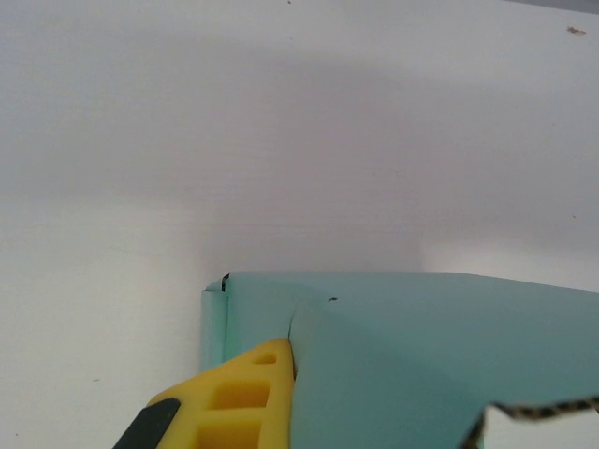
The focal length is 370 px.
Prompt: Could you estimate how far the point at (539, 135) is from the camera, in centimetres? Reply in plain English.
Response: Relative to the camera, the point at (539, 135) sits at a depth of 30.7 cm.

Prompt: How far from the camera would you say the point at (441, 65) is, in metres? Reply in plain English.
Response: Seen from the camera, the point at (441, 65) lies at a depth of 0.301 m.

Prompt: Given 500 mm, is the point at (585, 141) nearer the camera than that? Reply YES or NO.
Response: YES.

